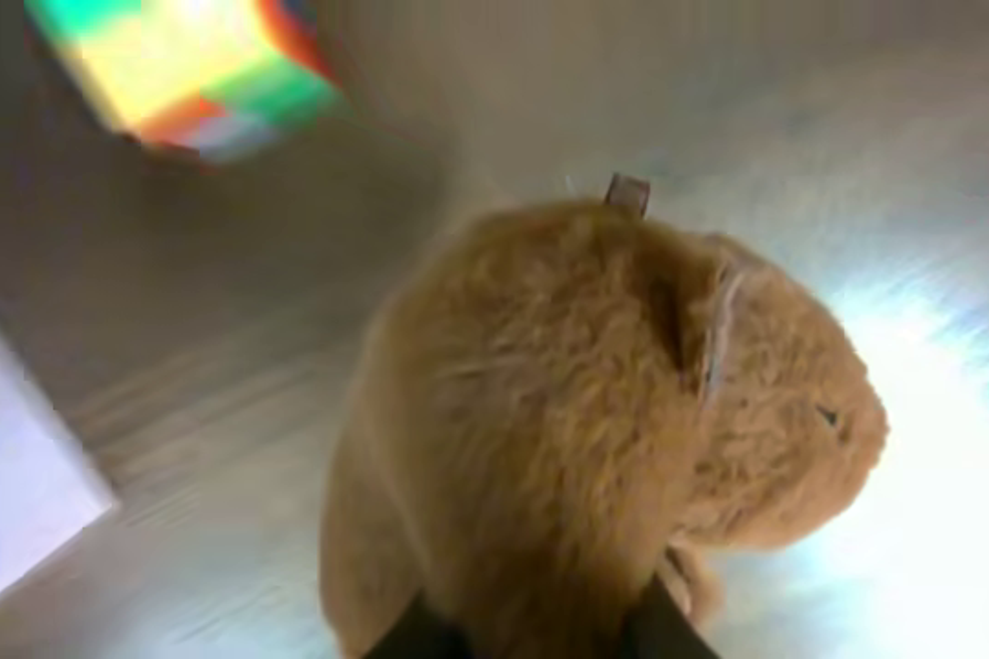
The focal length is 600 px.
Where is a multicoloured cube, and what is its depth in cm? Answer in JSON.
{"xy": [184, 66], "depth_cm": 15.8}
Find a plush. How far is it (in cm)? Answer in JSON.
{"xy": [588, 403], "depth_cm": 7.6}
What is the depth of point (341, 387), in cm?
23.1
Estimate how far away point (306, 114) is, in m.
0.209
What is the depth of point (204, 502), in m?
0.238
